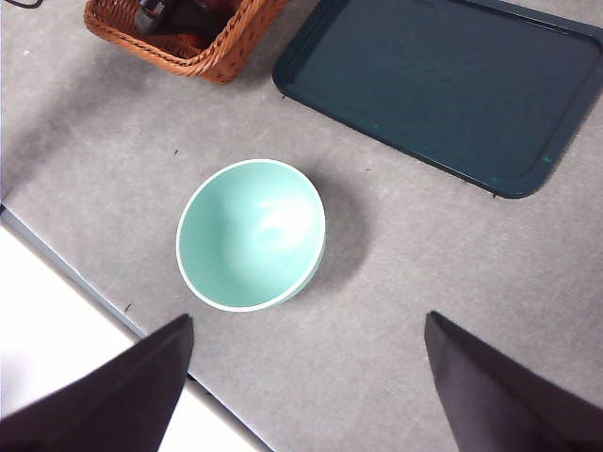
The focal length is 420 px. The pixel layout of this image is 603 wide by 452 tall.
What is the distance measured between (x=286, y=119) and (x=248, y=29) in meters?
0.093

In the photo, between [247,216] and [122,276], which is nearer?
[247,216]

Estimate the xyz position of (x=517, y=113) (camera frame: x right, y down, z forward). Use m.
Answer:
(0.168, -0.090, 0.344)

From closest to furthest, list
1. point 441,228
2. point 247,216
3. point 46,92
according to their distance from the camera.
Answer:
point 441,228 < point 247,216 < point 46,92

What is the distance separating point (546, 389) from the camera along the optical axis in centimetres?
8.0

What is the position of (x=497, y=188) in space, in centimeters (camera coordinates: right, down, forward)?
(14.5, -2.8, 32.7)

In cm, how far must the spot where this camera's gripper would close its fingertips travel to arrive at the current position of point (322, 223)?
17.9

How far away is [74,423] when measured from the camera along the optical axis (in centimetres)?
7.1

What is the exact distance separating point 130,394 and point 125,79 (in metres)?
0.477

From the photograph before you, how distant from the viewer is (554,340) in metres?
0.291

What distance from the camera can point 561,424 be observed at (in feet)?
0.228

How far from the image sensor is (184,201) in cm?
41.1

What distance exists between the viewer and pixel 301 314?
346 millimetres

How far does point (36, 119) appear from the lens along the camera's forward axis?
505mm

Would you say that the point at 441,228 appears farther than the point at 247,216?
No

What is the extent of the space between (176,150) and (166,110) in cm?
5.3

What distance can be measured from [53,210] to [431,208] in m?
0.385

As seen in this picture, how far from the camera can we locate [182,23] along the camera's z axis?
0.416 m

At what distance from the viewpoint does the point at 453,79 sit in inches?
14.57

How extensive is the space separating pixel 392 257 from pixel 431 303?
0.046m

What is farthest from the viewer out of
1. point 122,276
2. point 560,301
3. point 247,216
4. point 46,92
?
point 46,92

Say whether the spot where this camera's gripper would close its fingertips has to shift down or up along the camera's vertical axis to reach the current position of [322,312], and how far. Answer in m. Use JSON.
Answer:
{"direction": "down", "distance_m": 0.041}

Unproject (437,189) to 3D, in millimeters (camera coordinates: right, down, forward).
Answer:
(105, -29, 346)

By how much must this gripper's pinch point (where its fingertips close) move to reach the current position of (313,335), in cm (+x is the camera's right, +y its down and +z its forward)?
(0.2, 5.9, 21.4)

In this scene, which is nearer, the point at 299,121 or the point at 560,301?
the point at 560,301

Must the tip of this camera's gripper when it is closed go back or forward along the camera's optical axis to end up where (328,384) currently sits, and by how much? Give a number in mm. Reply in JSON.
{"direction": "forward", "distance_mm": 199}

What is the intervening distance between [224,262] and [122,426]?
0.274m
